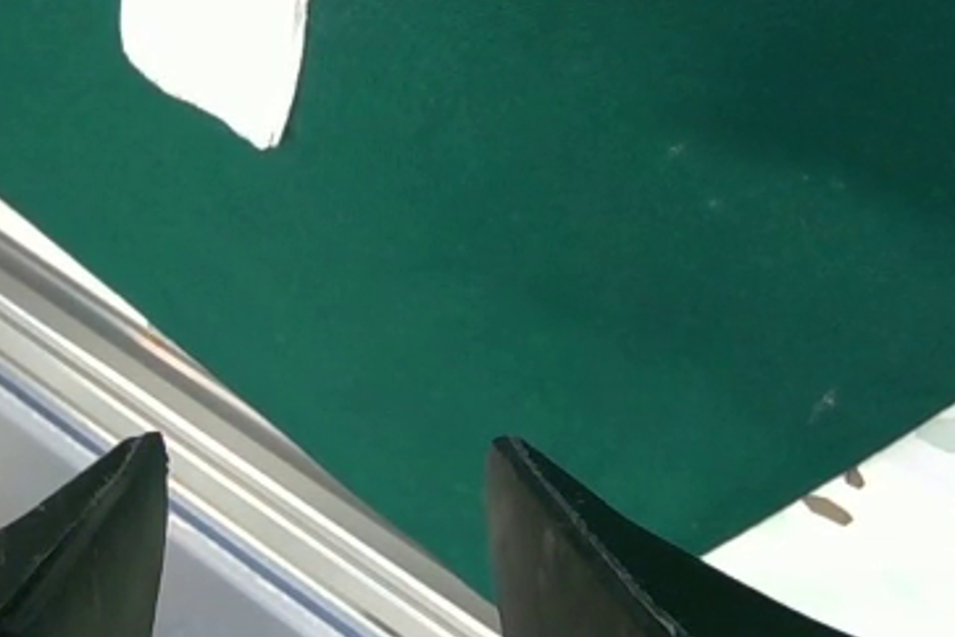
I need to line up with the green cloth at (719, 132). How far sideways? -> 65 millimetres to the right.
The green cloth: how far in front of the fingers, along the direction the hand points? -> About 52 millimetres.
